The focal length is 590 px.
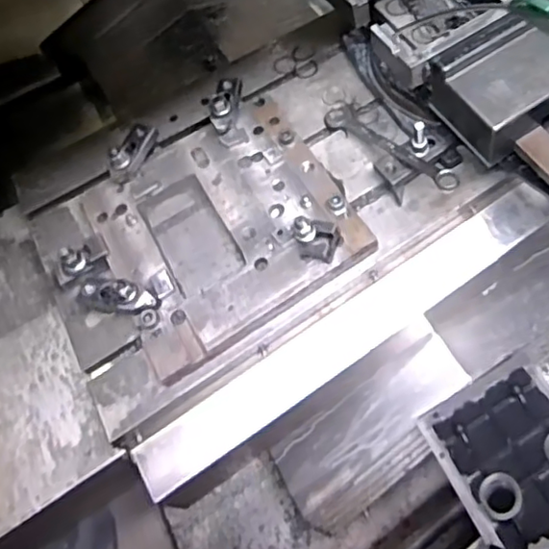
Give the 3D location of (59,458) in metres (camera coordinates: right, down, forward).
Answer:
(-0.267, 0.222, 0.917)

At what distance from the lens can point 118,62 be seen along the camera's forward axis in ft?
4.70

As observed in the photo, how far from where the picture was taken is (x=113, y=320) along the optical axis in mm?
924

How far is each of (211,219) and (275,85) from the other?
0.27 m

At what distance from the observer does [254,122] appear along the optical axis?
37.31 inches

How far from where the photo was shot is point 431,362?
1.01 m

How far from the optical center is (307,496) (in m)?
1.05

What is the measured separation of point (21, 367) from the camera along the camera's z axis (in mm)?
959

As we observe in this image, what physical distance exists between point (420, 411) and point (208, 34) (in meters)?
0.97

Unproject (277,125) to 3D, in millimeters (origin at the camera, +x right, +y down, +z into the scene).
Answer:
(7, -244, 943)

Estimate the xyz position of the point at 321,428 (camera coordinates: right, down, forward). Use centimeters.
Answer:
(8.9, 24.0, 105.5)

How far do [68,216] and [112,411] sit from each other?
0.32m

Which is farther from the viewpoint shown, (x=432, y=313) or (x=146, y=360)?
(x=432, y=313)

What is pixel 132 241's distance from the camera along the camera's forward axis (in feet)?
3.02

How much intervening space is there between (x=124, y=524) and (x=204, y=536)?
163 mm

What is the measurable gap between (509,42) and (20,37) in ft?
3.92

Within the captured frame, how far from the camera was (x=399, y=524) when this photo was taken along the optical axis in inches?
42.94

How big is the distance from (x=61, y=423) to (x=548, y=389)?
692mm

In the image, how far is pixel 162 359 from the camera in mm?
847
